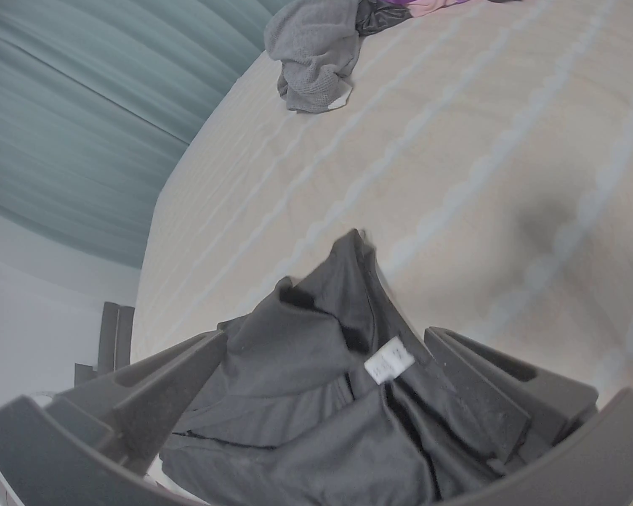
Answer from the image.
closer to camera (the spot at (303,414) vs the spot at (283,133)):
The spot at (303,414).
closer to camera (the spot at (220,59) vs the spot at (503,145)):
The spot at (503,145).
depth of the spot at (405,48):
8 in.
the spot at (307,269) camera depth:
8 in.
